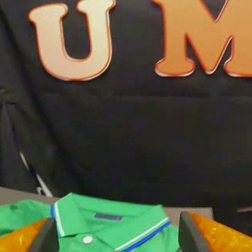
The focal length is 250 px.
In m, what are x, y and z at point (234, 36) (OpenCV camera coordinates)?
(0.356, -0.328, 0.716)

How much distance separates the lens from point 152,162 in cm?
95.9

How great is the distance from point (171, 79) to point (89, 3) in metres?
0.409

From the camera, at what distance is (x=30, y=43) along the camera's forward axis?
850 mm

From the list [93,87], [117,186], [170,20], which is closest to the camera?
[170,20]

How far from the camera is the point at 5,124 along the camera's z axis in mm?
942

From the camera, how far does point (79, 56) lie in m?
0.839

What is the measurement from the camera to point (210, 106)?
828 mm

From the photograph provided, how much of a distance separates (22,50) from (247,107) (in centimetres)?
86.0

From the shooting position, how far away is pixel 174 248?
340 mm

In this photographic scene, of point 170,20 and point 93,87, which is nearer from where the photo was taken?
point 170,20

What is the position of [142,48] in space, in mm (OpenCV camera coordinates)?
(57, -288, 791)

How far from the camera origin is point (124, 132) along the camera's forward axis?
933 mm

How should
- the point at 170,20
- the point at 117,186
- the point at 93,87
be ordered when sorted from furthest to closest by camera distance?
the point at 117,186 → the point at 93,87 → the point at 170,20

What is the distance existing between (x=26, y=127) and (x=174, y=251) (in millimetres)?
850

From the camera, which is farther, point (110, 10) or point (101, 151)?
point (101, 151)

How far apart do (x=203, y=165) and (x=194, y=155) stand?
6.0 centimetres

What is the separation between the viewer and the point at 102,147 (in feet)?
3.233

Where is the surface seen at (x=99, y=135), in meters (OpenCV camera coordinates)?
(-0.100, 0.043, 0.963)

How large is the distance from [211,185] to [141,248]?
67.3cm

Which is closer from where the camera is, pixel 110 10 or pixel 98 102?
pixel 110 10

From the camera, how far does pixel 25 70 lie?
0.910 m

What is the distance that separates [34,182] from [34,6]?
2.774ft
